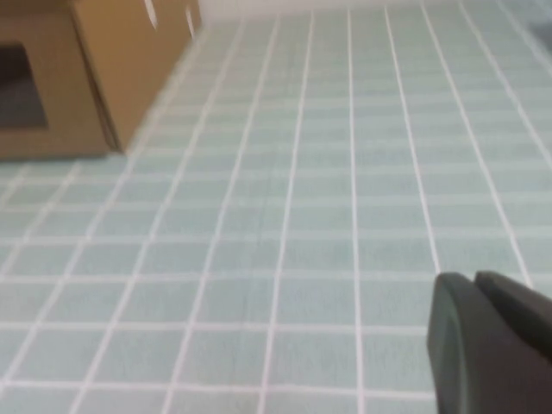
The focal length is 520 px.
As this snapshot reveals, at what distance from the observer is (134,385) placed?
0.273 m

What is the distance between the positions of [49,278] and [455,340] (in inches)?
12.26

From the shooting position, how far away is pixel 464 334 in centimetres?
8.1

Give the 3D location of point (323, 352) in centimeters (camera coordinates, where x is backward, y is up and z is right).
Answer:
(-27.7, -7.4, 2.8)

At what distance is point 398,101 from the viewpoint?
0.485 meters

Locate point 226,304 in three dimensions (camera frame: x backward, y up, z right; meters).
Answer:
(-0.310, -0.055, -0.026)

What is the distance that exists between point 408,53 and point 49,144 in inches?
14.84

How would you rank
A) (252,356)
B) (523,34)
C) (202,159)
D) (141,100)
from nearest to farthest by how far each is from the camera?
(252,356) → (202,159) → (141,100) → (523,34)

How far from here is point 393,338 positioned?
0.915 ft

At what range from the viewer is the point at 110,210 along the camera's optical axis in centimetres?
39.8

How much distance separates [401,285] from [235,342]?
103 millimetres

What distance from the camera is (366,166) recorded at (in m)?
0.409

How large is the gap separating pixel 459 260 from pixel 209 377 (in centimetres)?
16.4

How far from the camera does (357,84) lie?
20.56 inches

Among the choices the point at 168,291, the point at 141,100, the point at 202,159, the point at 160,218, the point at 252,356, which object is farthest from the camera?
the point at 141,100

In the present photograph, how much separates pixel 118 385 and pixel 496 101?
390 millimetres

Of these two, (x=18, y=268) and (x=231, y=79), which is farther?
(x=231, y=79)

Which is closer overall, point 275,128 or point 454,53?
point 275,128

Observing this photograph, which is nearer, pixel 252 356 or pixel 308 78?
pixel 252 356

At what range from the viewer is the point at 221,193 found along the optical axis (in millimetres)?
400

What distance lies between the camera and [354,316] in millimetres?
293

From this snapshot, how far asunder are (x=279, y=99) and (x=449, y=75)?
168mm

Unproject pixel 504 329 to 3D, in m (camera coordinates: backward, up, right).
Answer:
(-0.081, -0.018, 0.036)
